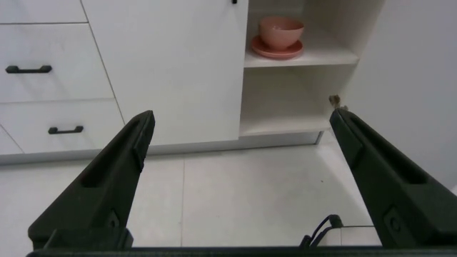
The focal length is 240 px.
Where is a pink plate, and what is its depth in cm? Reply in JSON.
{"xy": [260, 48], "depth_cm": 72.6}
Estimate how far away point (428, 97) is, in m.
0.553
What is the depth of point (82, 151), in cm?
88.1
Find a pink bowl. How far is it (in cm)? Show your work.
Position in the image: (276, 32)
Opposite edges: (259, 33), (301, 33)
Size in the image = 301 - 259 = 42 px
Physical size ≈ 12.7 cm
Distance from the camera = focal length × physical size / size in the image = 240 × 12.7 / 42 = 72.6 cm
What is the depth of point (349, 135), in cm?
11.1
